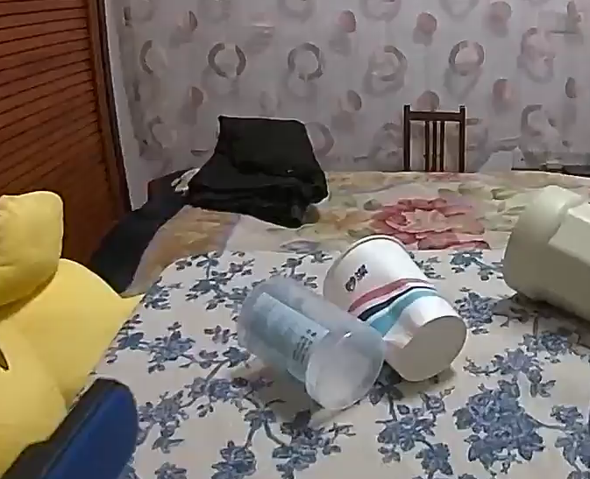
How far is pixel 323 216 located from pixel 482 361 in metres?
0.976

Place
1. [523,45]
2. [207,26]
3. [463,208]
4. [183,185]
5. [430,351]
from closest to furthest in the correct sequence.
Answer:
[430,351] < [463,208] < [183,185] < [523,45] < [207,26]

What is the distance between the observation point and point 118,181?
1.369 m

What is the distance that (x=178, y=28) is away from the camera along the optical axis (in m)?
2.079

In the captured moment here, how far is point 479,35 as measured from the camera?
6.379 ft

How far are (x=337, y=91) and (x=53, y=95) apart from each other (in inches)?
51.37

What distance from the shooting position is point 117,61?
2.155 m

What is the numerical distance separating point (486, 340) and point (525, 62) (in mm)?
1943

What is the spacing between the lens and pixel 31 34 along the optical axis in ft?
3.072

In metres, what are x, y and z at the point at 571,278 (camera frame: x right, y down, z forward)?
(0.192, 0.028, 0.341)

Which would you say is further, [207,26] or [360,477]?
[207,26]

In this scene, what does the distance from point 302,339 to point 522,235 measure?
0.181 metres

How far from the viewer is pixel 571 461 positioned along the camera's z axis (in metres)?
0.249

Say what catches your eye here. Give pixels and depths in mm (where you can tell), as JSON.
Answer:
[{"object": "white striped paper cup", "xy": [394, 314], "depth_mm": 326}, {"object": "chair", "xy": [433, 139], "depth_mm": 2135}, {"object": "clear plastic cup", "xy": [310, 341]}]

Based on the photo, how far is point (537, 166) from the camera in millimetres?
2103

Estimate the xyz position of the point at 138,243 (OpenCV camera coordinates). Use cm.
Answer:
(-32.1, 1.0, 107.0)

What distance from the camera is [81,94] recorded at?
1160mm

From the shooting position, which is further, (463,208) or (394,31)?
(394,31)
